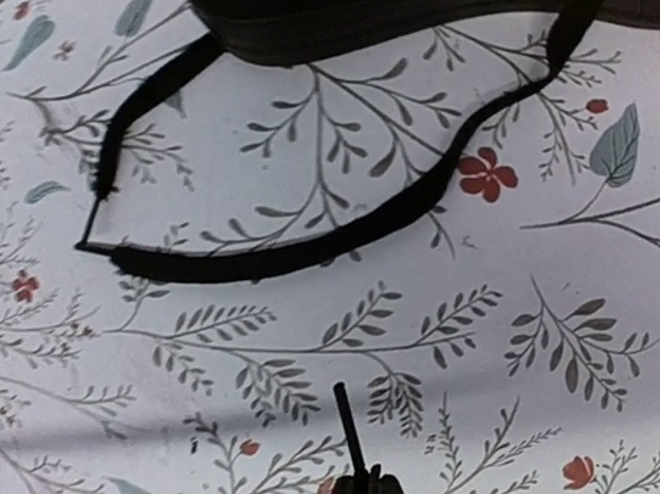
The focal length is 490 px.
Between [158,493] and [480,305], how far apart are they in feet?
0.428

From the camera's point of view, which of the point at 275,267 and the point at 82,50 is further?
the point at 82,50

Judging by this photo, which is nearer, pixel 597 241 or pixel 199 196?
pixel 597 241

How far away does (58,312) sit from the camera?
0.553 ft

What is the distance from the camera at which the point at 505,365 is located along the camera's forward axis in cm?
14.3

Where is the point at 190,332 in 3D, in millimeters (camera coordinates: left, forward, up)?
(47, 159, -29)

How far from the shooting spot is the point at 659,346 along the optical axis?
13.5 centimetres

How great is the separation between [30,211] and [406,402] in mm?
162

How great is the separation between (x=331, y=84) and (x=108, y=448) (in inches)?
6.09

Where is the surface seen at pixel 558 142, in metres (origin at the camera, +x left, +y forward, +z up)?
(-0.076, 0.148, 0.035)

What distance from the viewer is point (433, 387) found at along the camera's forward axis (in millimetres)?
146

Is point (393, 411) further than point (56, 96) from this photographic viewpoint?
No

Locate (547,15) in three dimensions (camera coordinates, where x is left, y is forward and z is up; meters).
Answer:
(-0.078, 0.153, 0.085)

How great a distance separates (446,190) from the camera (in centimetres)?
15.2

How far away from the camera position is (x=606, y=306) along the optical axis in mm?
140

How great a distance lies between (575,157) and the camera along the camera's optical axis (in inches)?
5.78

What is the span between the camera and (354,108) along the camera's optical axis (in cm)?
16.0

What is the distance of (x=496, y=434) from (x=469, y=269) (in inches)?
2.12

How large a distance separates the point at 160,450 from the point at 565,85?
191 mm

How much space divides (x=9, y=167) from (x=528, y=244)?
0.208 metres

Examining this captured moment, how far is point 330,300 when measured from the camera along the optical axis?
15.4cm
